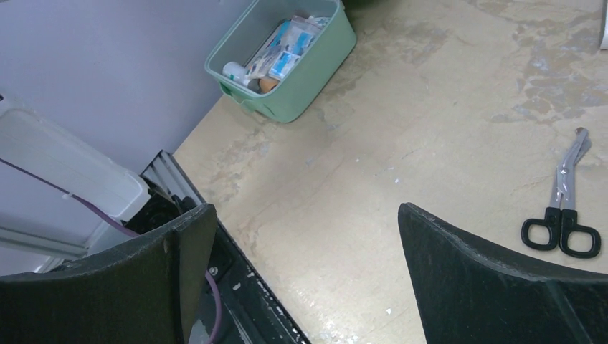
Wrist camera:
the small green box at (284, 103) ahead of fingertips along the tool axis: 35 centimetres.
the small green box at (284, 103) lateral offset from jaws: Left by 4 centimetres.
